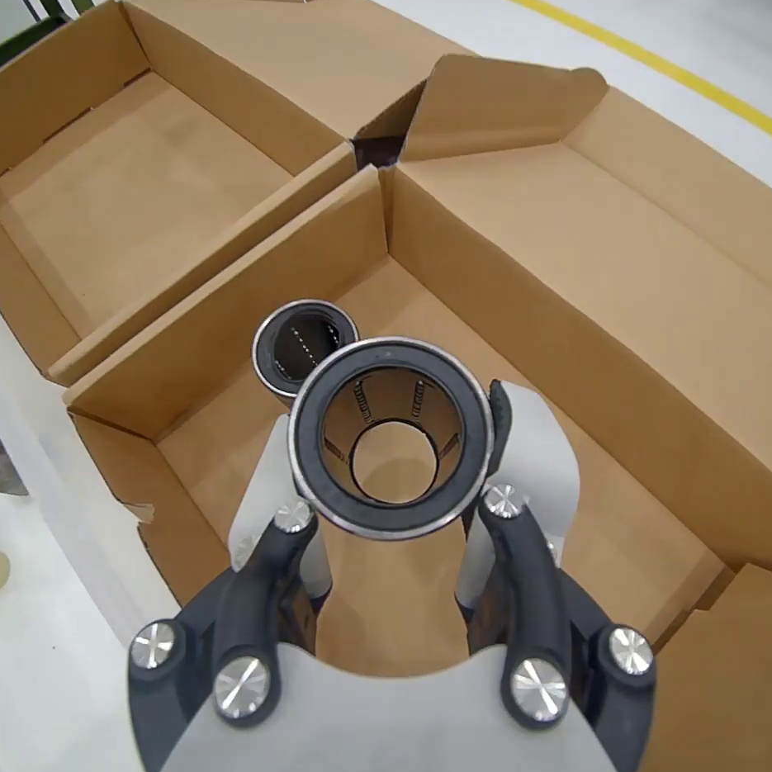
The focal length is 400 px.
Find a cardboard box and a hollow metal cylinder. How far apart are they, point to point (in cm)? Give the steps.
Cardboard box: pixel (97, 179), depth ≈ 32.4 cm
Hollow metal cylinder: pixel (299, 333), depth ≈ 19.7 cm
Gap across the image ≈ 26.9 cm
Depth gap = 32.4 - 19.7 = 12.7 cm
Total distance = √(gap across the image² + depth gap²) = √(26.9² + 12.7²) = 29.7 cm
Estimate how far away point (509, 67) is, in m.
0.237
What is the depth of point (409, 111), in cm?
22.7
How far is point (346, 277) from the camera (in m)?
0.267
